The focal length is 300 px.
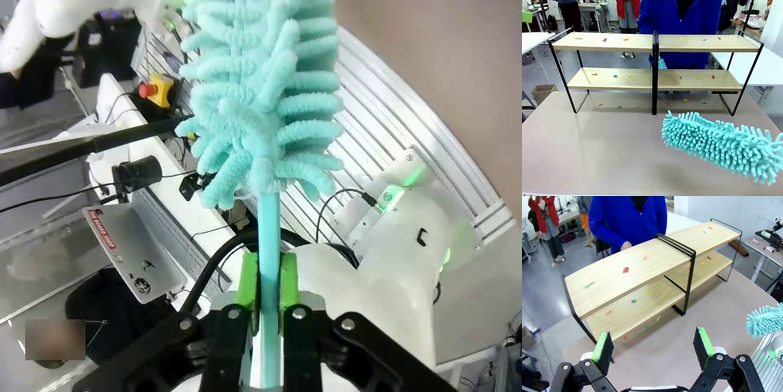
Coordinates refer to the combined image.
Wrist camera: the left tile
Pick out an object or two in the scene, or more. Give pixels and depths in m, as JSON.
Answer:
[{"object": "teal duster handle", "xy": [269, 220], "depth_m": 0.124}]

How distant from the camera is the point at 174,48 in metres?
0.702

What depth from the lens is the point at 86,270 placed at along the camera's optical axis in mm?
2242

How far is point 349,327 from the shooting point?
9.1 centimetres

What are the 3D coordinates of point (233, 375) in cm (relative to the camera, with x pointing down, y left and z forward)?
(4.9, 0.8, 7.4)

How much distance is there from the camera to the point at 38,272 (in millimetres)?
1945

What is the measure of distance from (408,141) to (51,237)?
279.2cm

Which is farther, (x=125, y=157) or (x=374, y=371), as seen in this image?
(x=125, y=157)

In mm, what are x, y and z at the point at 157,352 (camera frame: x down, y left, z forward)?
(49, 34, 83)

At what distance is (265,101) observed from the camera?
102mm

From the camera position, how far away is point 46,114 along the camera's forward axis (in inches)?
111.26

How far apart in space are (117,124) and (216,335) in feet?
2.906

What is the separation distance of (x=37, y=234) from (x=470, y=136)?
293.7 cm

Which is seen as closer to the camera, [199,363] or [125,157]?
[199,363]

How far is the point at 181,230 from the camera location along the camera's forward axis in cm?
79.6

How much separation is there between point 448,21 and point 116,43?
2053 mm

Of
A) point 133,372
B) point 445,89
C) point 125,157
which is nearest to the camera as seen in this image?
point 133,372

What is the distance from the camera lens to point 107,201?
1.046 metres
